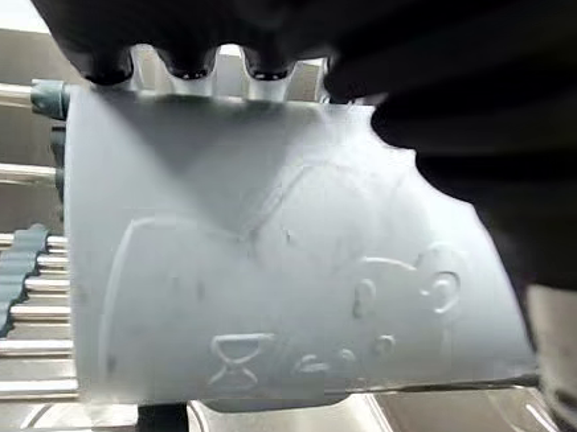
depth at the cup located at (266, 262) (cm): 8.3
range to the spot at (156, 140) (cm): 8.4
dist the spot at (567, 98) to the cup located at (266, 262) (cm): 5.5
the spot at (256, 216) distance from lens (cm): 8.4
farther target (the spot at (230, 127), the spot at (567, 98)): spot at (230, 127)
